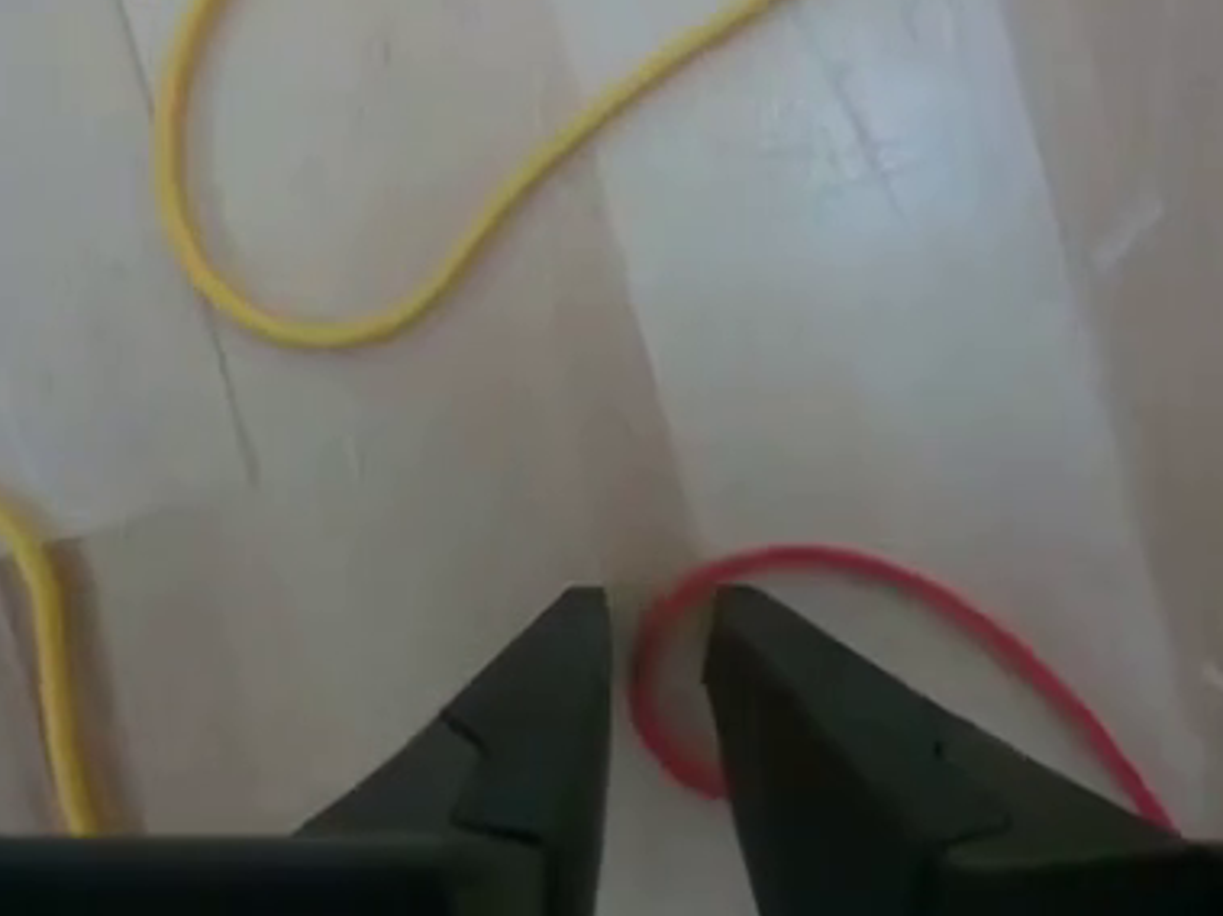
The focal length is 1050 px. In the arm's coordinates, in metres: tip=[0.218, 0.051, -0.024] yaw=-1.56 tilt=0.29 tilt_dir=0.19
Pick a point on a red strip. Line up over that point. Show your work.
Red strip: pixel (795, 556)
Where the gripper would land: (666, 622)
Gap right in the image ≈ 0.012 m
Gap up in the image ≈ 0.007 m
Image right, in the arm's axes = (cos(yaw), sin(yaw)) = (cos(-1.56), sin(-1.56)) = (0.011, -1.000)
Image up, in the arm's axes = (-sin(yaw), cos(yaw)) = (1.000, 0.011)
Move = gap right × image right + gap up × image up = 0.012 × (0.011, -1.000) + 0.007 × (1.000, 0.011) = (0.007, -0.012) m
Goal = tip + move = (0.218, 0.051) + (0.007, -0.012) = (0.225, 0.039) m
Distance to move = √(0.007² + (-0.012)²) = 0.014 m
Lined up before the move (within 0.02 m)? 0.014 < 0.02, so yes
